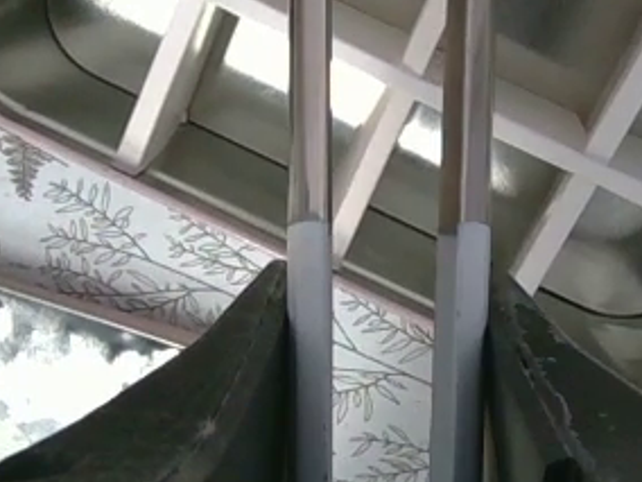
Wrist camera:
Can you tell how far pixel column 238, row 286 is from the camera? 27.4 cm
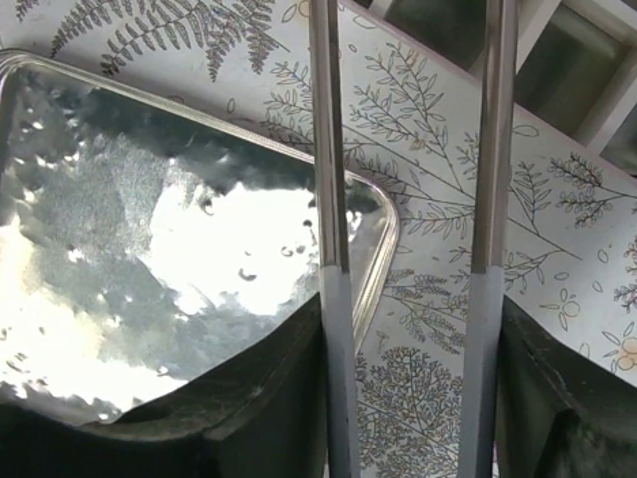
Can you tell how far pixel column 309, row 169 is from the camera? 25.8 cm
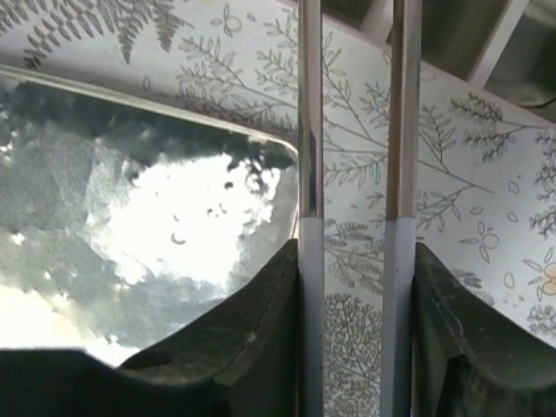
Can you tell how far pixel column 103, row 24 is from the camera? 26.2 cm
